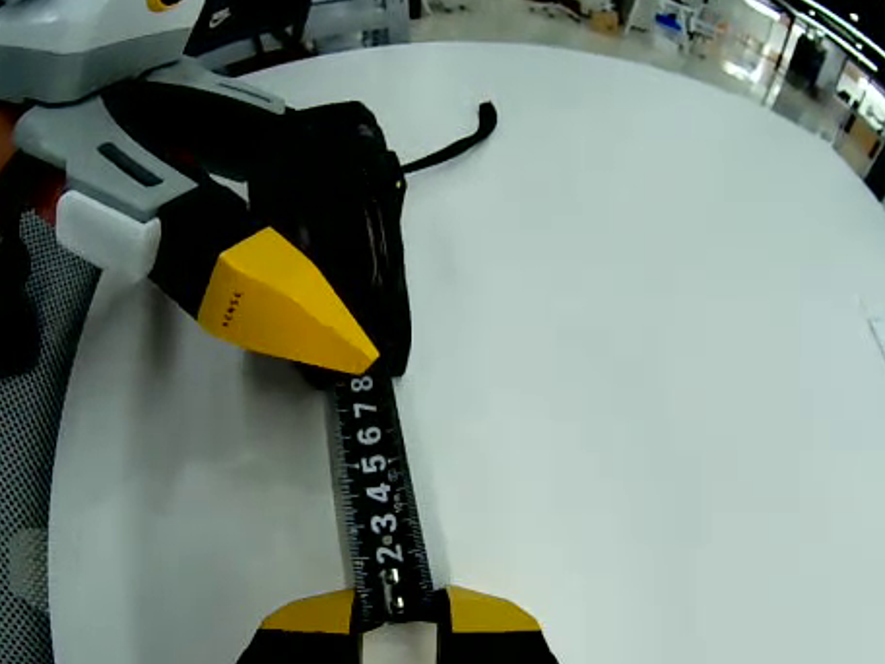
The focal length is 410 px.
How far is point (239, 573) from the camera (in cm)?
13.4
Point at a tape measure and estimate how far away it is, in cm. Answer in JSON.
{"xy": [385, 542], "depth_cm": 11.0}
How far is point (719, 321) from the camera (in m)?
0.166
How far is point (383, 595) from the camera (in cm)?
10.2
